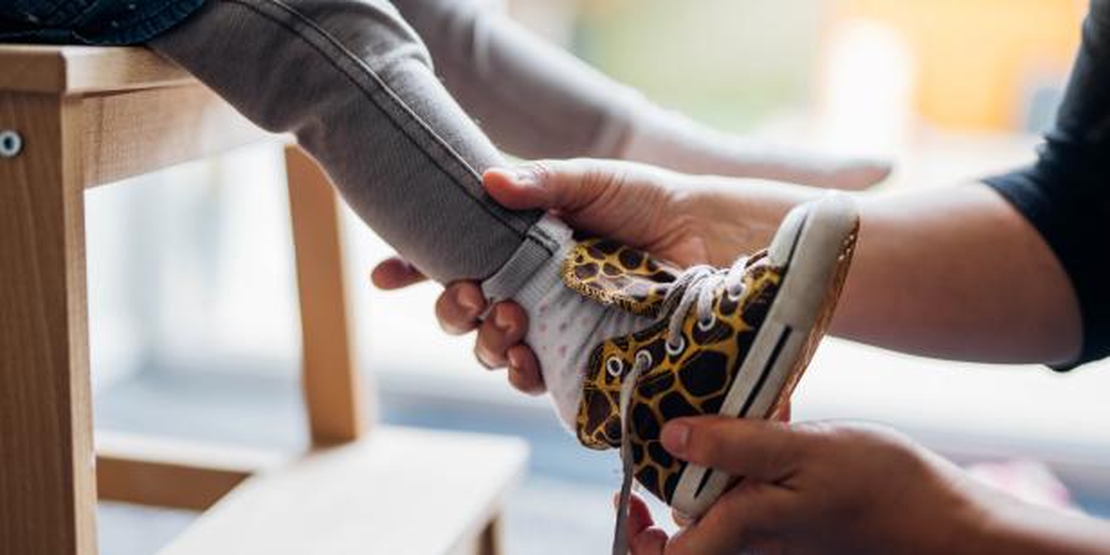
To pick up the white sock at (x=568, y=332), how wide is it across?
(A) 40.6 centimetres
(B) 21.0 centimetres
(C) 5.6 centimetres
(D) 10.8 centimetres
C

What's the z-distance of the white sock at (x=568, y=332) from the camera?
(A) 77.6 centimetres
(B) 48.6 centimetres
A

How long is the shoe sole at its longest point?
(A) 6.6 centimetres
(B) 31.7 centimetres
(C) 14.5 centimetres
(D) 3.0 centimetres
C

